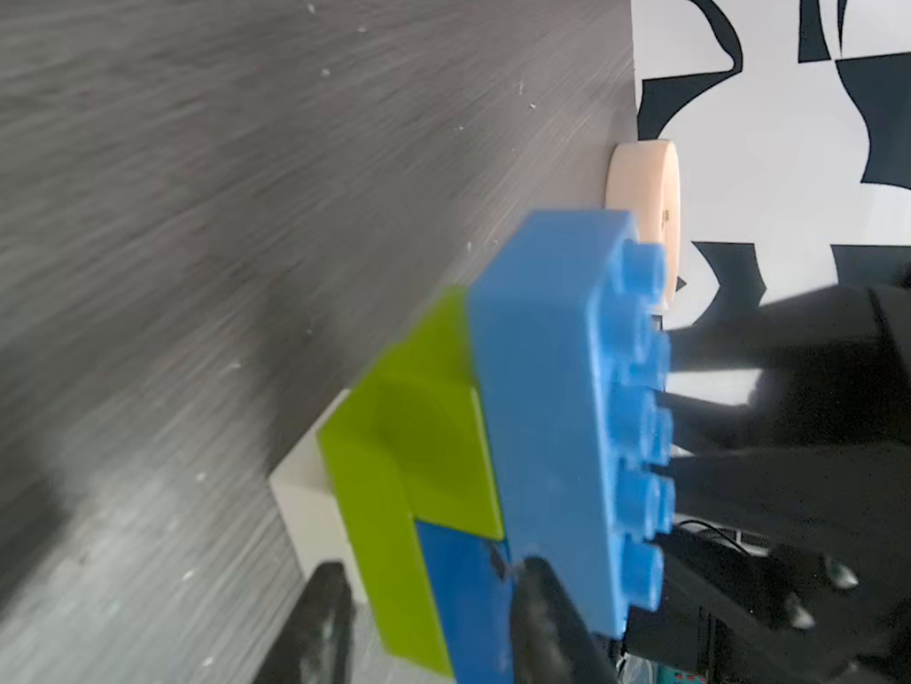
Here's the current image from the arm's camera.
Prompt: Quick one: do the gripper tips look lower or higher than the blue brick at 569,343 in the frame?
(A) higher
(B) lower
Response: B

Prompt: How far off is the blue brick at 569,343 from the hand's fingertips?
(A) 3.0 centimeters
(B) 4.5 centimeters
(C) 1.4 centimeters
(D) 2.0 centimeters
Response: B

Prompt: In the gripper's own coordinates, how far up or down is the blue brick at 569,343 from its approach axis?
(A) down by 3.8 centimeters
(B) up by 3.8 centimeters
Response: B

